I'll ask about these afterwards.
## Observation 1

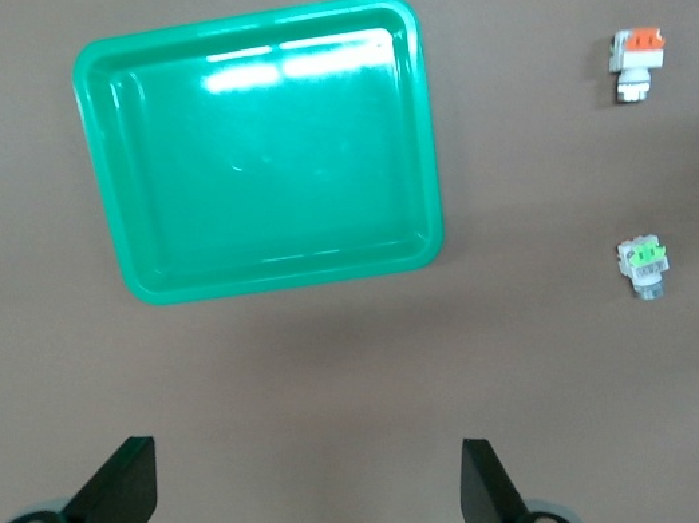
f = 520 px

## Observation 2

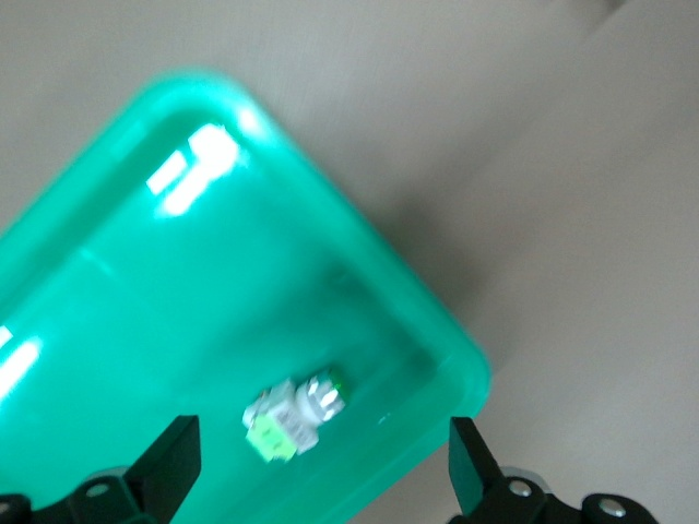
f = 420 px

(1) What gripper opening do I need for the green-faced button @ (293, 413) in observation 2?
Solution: 45 millimetres
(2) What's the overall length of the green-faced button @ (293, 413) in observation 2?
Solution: 65 millimetres
